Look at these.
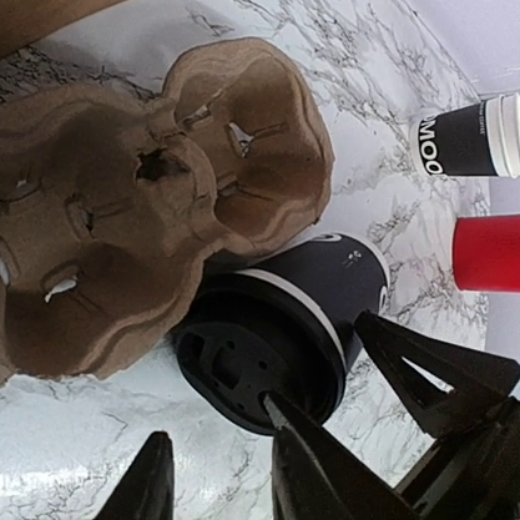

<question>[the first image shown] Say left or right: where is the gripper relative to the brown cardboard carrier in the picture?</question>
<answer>right</answer>
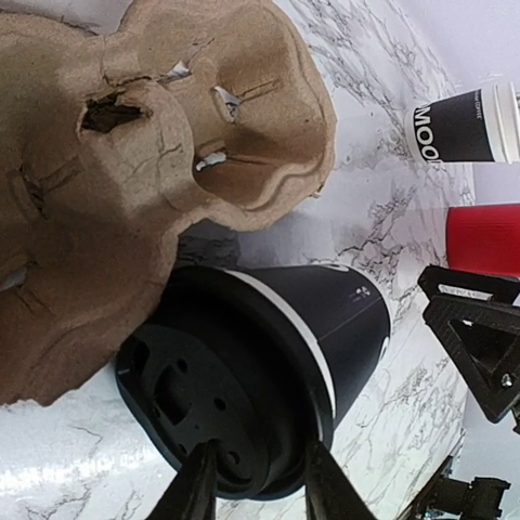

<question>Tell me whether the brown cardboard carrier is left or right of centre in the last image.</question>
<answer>left</answer>
